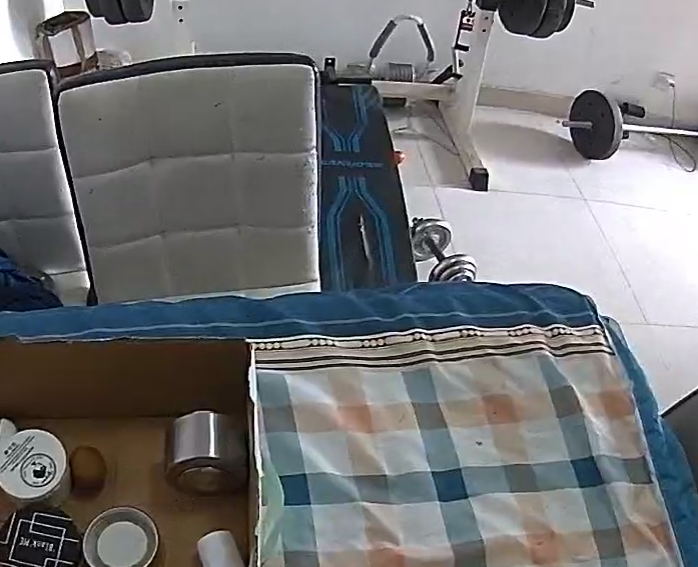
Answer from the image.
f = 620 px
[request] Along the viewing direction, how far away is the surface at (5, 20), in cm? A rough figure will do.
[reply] I'd say 149 cm.
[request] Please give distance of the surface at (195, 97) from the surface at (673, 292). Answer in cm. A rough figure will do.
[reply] Best guess: 168 cm.
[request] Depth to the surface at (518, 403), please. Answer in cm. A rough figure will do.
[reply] That's 59 cm.
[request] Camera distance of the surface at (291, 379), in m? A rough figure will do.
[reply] The surface at (291, 379) sits about 0.59 m away.
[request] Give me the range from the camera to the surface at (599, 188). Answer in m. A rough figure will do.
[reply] It's 2.22 m away.
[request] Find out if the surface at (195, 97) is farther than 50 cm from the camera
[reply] Yes
